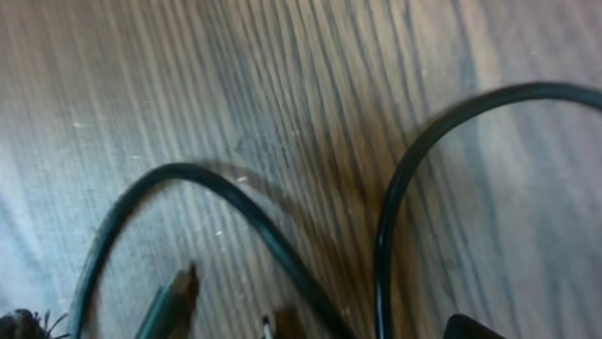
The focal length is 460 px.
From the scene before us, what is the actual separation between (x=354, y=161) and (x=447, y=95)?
3.4cm

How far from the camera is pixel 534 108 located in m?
0.14

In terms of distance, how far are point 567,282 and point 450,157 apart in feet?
0.16

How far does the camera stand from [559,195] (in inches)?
5.64

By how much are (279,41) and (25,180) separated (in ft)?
0.34

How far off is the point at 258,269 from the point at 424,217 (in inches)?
2.19

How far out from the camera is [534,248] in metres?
0.14

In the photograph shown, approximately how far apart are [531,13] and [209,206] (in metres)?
0.12

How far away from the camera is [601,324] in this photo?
0.472 ft

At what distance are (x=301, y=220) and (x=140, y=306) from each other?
0.07 metres

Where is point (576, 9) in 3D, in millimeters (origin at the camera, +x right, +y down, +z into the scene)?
(79, -47, 141)

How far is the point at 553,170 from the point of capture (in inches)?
5.64

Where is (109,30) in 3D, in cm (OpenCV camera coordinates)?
(-6.7, -4.9, 15.2)

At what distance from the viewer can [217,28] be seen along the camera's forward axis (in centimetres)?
14.9

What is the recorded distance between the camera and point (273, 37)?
0.15m

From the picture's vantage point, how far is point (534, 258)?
14.4 centimetres

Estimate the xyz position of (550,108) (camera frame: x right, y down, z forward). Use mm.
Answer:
(73, -18, 143)

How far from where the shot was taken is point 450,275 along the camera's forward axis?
0.15 metres
